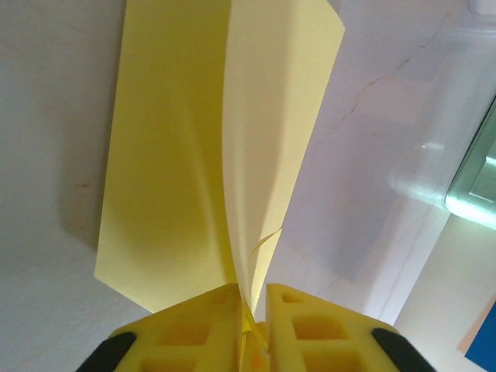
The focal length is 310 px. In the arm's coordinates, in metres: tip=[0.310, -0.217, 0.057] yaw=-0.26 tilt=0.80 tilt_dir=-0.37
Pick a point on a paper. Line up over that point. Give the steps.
Paper: pixel (222, 81)
Spot straight below the gripper: (185, 244)
Gap right in the image ≈ 0.022 m
Gap up in the image ≈ 0.057 m
Image right, in the arm's axes = (cos(yaw), sin(yaw)) = (cos(-0.26), sin(-0.26)) = (0.966, -0.257)
Image up, in the arm's axes = (-sin(yaw), cos(yaw)) = (0.257, 0.966)
Move = gap right × image right + gap up × image up = 0.022 × (0.966, -0.257) + 0.057 × (0.257, 0.966) = (0.036, 0.049) m
Goal = tip + move = (0.310, -0.217) + (0.036, 0.049) = (0.346, -0.168) m
Length of the move = √(0.036² + 0.049²) = 0.061 m
Lined up before the move (within 0.02 m)? 0.061 ≥ 0.02, so no
